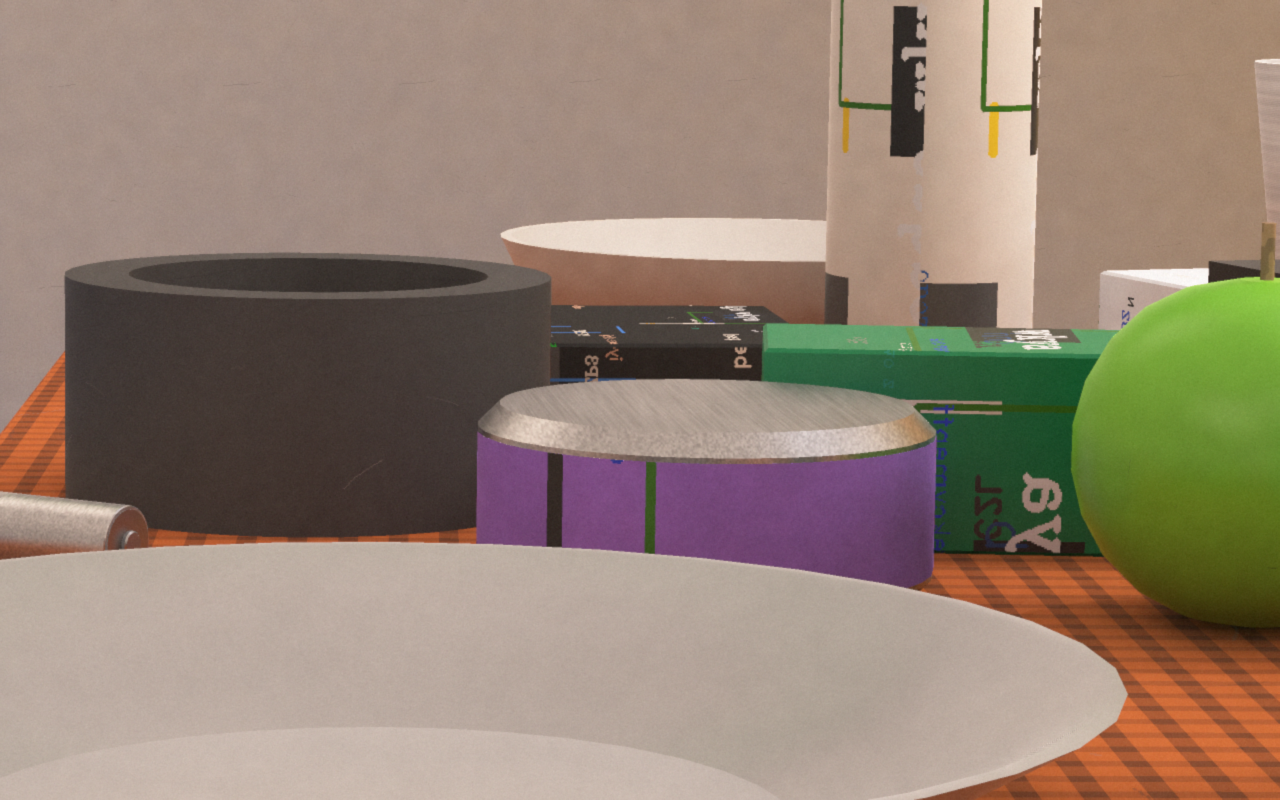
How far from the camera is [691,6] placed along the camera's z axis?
3753 millimetres

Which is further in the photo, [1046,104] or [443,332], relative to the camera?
[1046,104]

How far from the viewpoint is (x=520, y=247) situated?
104.9cm

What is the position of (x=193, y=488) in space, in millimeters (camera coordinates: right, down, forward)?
(-90, 18, 769)

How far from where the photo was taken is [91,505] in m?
0.713

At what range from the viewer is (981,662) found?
54.3 centimetres

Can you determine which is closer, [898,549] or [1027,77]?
[898,549]

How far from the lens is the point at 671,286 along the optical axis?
1.016 meters

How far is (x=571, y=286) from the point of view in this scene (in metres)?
1.037

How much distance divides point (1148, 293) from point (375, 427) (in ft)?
0.877

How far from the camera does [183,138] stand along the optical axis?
349.7 cm

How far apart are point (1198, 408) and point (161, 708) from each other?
19.5 centimetres

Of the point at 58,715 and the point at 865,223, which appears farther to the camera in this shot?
the point at 865,223

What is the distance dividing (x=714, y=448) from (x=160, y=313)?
0.149m

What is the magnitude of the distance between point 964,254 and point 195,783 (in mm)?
451

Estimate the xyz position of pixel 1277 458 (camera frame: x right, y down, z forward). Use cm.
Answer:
(10.9, 1.0, 65.3)

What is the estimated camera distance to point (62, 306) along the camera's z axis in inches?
136.10
